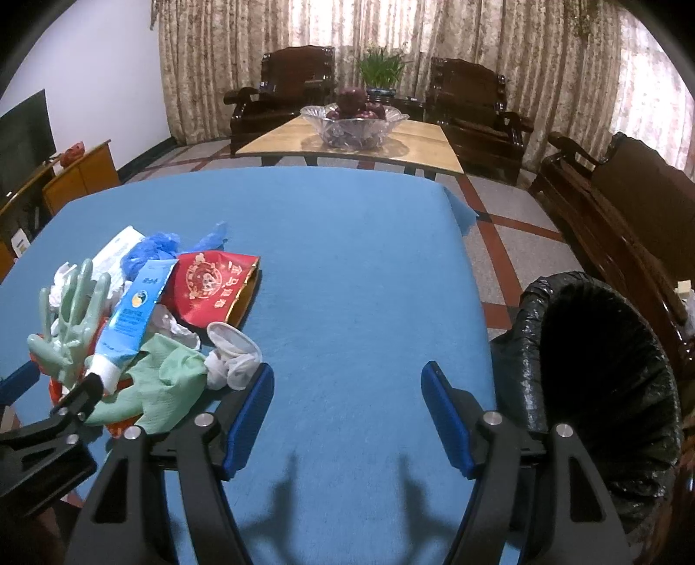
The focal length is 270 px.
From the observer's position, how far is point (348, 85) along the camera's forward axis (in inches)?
80.36

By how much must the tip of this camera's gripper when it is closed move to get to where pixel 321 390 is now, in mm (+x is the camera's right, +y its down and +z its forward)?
(-22, 35, 63)

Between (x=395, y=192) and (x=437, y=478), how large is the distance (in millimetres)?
391

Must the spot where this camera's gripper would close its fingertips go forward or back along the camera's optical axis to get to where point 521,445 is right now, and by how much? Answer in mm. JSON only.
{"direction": "back", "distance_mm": 71}

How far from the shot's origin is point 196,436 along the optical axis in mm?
60

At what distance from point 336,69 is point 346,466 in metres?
2.93

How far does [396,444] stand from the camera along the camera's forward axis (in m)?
0.17

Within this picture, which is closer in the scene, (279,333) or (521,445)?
(521,445)

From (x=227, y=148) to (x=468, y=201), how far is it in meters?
2.27

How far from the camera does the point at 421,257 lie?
0.30 metres

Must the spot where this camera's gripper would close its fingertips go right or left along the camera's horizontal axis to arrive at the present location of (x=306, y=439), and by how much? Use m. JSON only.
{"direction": "left", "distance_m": 0.031}

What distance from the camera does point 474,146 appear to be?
1651 millimetres

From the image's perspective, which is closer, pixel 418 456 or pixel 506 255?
pixel 418 456

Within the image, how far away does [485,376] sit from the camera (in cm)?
19.9

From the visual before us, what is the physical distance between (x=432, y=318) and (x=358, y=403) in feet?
0.35

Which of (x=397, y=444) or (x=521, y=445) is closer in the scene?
(x=521, y=445)

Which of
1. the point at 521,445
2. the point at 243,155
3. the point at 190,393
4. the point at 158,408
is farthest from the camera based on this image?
the point at 243,155

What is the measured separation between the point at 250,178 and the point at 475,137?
6.245 ft

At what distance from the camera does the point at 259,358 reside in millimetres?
190

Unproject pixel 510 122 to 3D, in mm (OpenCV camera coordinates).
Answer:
(1325, -1420, 1544)

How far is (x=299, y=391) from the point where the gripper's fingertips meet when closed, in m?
0.08

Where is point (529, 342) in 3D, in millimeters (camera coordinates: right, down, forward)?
(151, 39, 184)

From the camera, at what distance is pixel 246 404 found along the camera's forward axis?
82mm

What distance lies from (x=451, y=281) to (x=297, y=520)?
0.26 metres

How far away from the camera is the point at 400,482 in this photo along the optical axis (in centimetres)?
14.6

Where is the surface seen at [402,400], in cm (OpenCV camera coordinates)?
(4.1, 7.9, 18.8)

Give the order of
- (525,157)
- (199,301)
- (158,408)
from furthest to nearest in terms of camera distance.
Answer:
1. (525,157)
2. (199,301)
3. (158,408)
